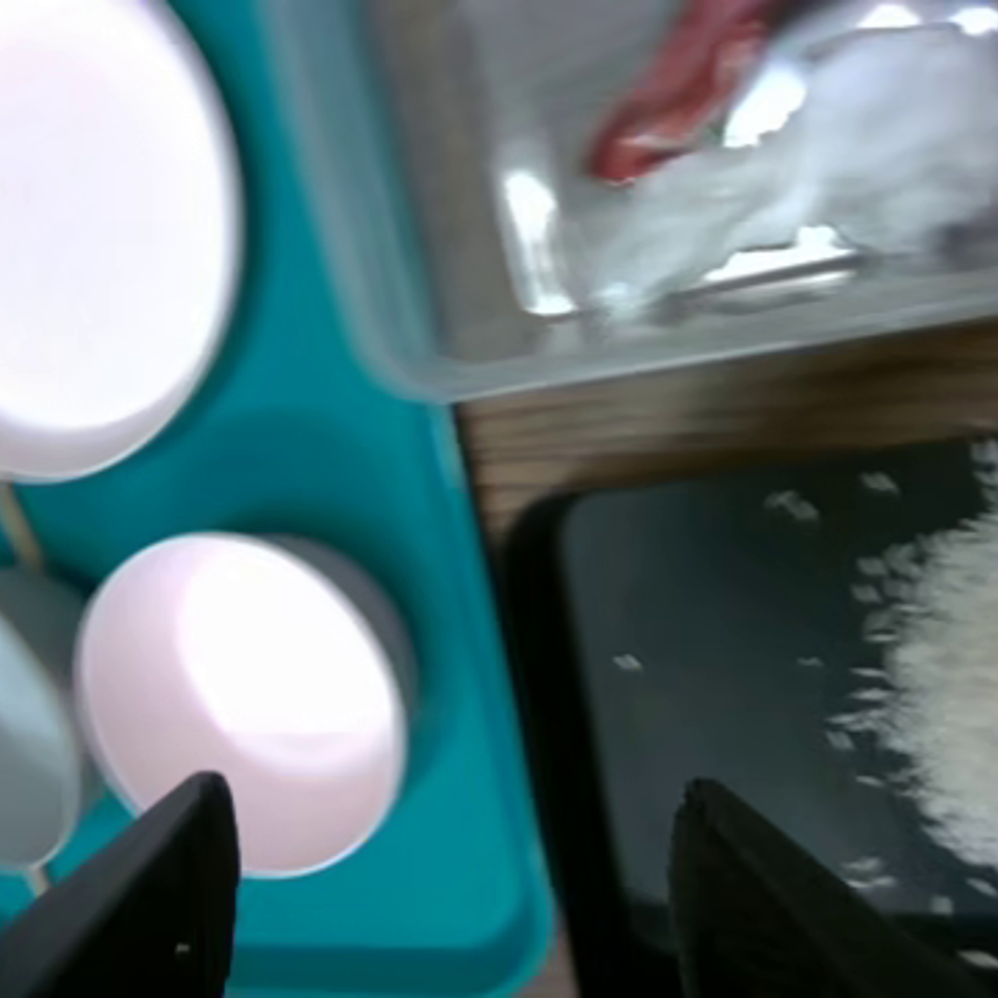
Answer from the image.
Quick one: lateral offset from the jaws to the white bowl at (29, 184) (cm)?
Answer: left 15.8 centimeters
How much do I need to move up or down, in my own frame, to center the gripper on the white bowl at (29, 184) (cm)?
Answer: up 3.9 centimeters
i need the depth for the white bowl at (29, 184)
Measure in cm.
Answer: 33.2 centimeters
